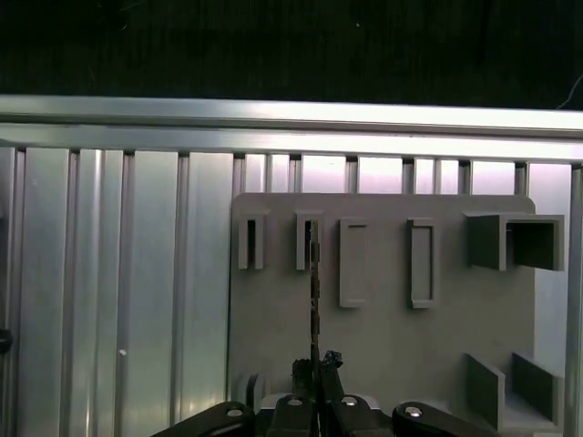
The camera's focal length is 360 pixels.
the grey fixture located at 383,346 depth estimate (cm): 25
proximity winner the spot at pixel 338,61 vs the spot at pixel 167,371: spot at pixel 167,371
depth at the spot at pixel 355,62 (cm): 109
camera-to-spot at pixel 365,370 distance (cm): 25
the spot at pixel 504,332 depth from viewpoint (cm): 25
